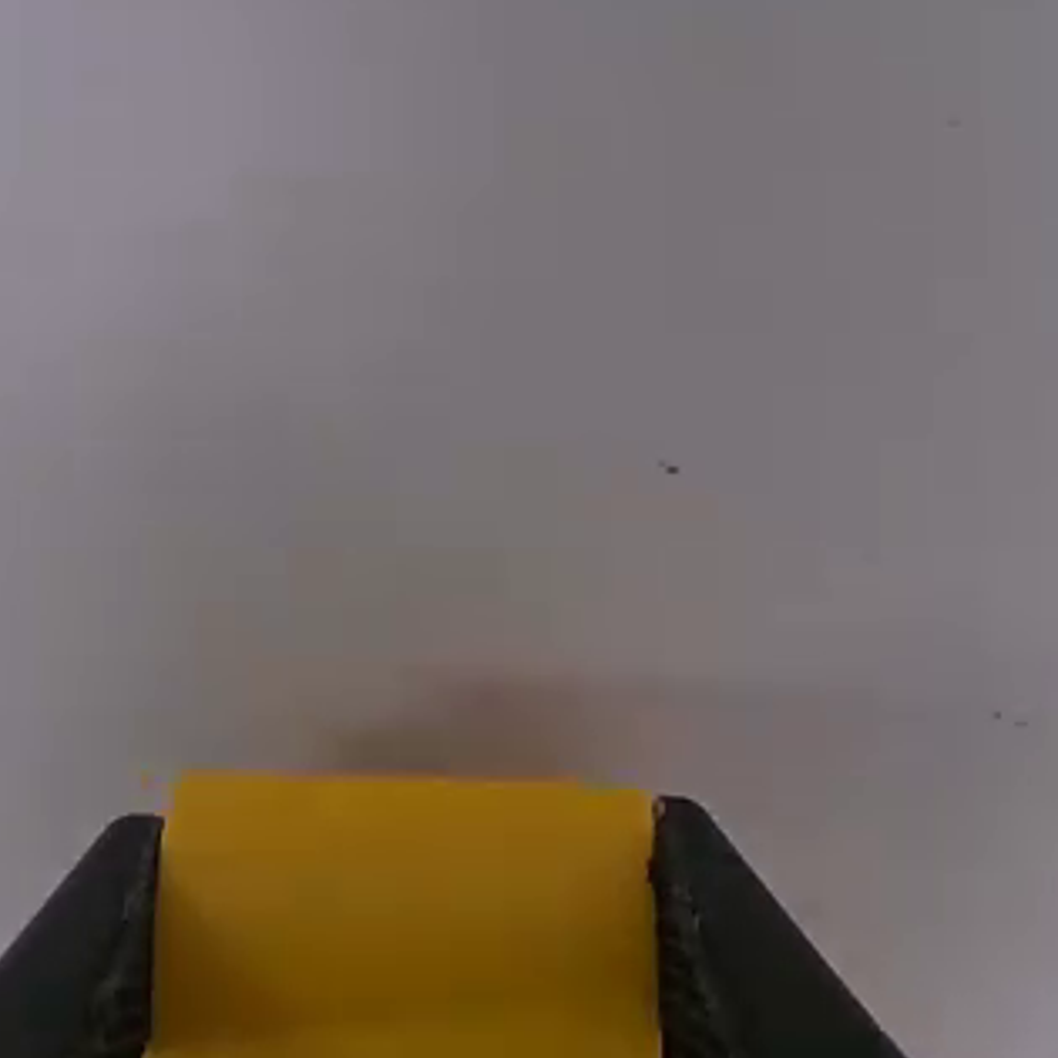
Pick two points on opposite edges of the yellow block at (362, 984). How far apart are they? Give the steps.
Physical size: about 3.1 cm
Edges: (156, 984), (653, 984)
Size in pixels = 653 - 156 = 497 px
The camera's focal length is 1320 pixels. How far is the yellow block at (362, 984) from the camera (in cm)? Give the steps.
Distance from the camera = focal length * physical size / size in pixels = 1320 * 3.1 / 497 = 8.2 cm
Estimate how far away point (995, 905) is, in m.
0.105
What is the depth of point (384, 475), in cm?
9.7
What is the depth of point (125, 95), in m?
0.090
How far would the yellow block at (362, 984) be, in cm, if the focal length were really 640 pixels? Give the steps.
Distance from the camera = focal length * physical size / size in pixels = 640 * 3.1 / 497 = 4.0 cm
